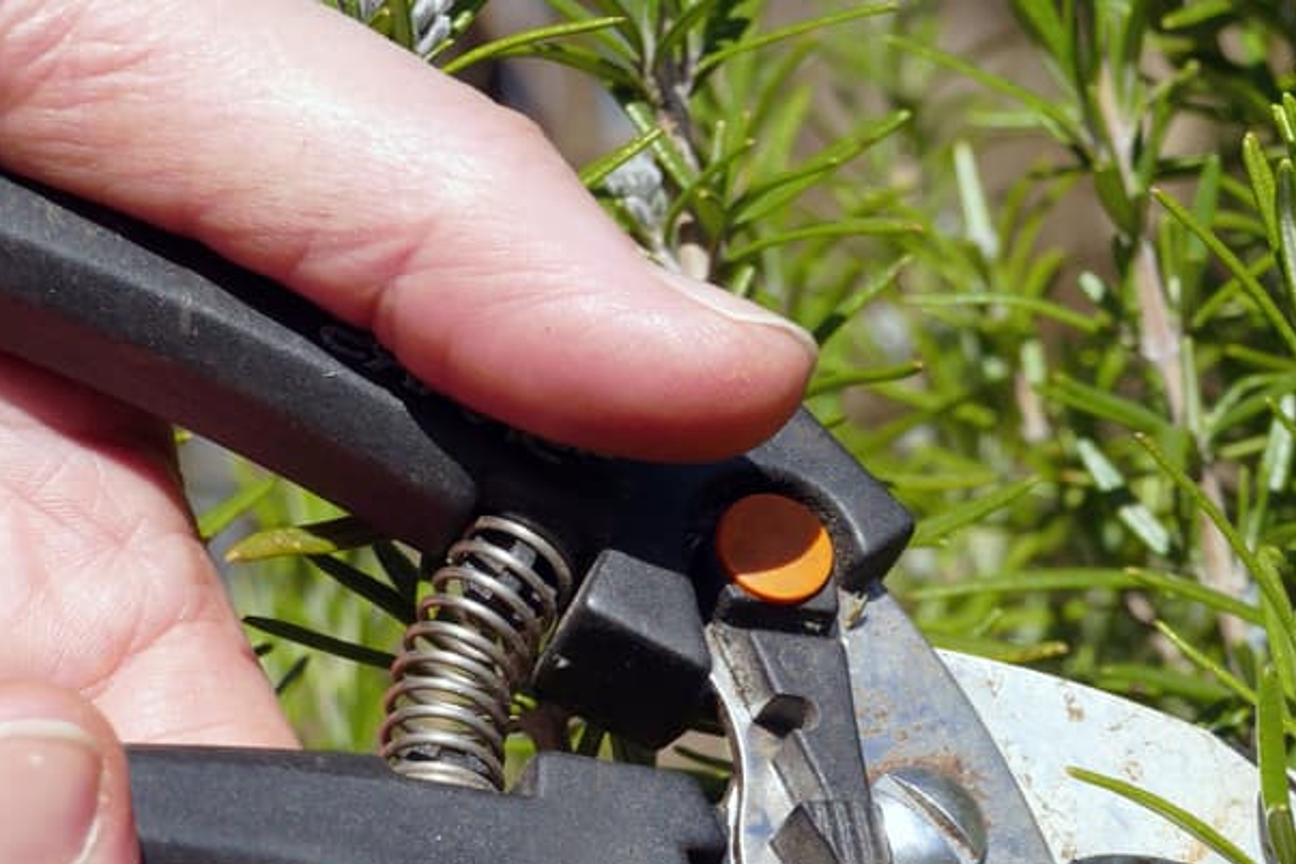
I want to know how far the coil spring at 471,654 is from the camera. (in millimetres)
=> 259
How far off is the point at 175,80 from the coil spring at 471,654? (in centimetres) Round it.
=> 6
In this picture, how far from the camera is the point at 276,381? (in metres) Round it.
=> 0.27
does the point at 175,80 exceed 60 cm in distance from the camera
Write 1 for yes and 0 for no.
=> 0
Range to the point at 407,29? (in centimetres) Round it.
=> 29
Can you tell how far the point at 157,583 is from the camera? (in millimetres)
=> 311
